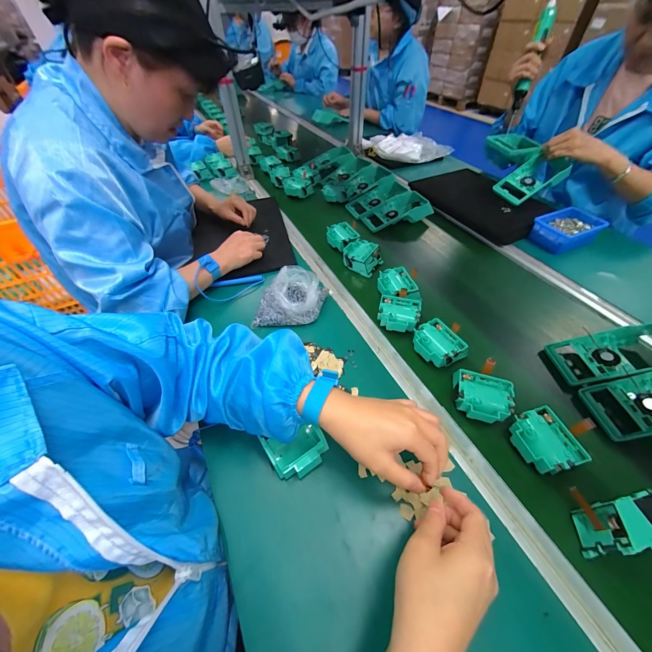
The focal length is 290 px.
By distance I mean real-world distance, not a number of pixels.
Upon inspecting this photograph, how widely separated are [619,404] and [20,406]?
0.679 meters

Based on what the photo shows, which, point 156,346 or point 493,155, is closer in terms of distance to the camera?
point 156,346

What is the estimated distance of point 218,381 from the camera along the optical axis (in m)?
0.333

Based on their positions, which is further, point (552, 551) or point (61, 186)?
point (61, 186)

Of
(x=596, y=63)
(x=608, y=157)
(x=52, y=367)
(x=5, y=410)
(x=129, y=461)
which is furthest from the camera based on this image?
(x=596, y=63)

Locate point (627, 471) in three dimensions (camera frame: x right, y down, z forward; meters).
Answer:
(0.391, 0.188, 0.370)

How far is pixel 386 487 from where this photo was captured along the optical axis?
0.363 meters

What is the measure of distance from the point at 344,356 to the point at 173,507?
30.7cm

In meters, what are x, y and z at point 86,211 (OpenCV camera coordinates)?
(-0.348, -0.167, 0.414)

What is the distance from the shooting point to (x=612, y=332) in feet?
1.587

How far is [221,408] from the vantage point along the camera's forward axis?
33.5 centimetres

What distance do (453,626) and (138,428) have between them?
1.027 ft

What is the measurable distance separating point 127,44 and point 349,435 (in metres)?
0.604

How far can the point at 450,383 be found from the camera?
1.560 ft

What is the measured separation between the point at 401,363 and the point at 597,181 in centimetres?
90.5

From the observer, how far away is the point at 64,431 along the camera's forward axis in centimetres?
21.8

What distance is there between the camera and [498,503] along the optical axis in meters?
0.350

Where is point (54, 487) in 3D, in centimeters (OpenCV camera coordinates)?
(-15.9, 9.4, 16.7)

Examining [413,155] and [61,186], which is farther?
[413,155]

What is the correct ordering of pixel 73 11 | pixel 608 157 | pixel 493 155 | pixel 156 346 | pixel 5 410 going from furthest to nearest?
pixel 493 155
pixel 608 157
pixel 73 11
pixel 156 346
pixel 5 410

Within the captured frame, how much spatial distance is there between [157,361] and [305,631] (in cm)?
30.4

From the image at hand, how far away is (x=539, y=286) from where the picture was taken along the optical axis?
0.644 metres

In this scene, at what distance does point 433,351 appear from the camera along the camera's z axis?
18.39 inches
